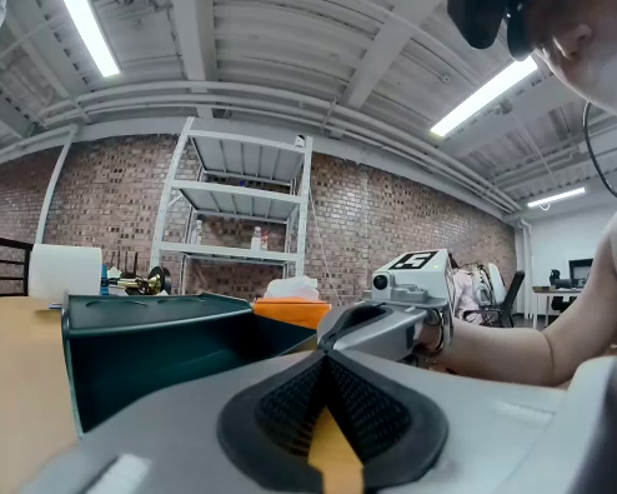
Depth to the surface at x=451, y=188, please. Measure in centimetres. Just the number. 287
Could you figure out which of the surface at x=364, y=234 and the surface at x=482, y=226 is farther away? surface at x=482, y=226
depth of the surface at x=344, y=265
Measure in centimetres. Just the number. 217
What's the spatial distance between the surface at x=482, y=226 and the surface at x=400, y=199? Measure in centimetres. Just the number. 243
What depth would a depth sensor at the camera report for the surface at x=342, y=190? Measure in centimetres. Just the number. 234
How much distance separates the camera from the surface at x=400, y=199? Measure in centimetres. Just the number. 257
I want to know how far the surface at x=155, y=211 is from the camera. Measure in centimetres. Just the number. 168
